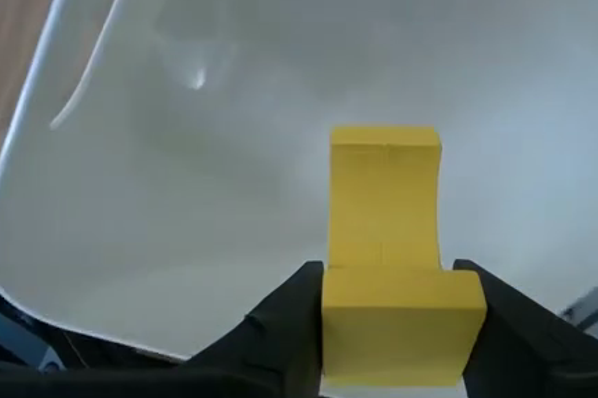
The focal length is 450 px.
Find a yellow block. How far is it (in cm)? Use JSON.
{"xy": [403, 307], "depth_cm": 8.2}
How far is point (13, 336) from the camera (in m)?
0.176
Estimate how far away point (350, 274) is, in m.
0.088
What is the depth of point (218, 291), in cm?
14.9
